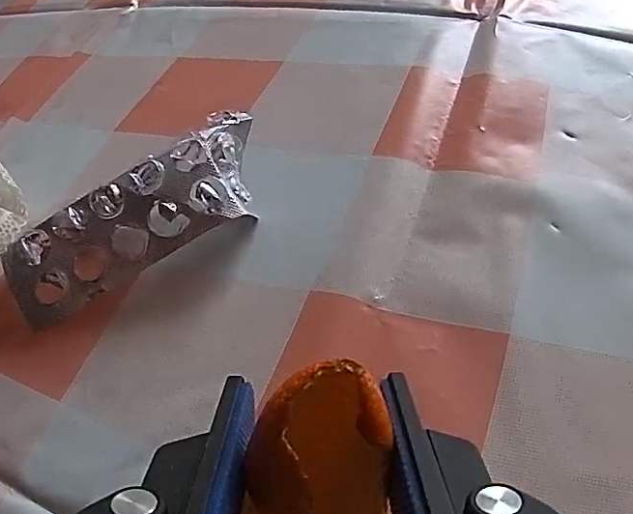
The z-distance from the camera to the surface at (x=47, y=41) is 12.4 inches.
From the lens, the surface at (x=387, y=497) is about 3.7 inches away.
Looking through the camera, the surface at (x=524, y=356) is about 5.7 inches away.
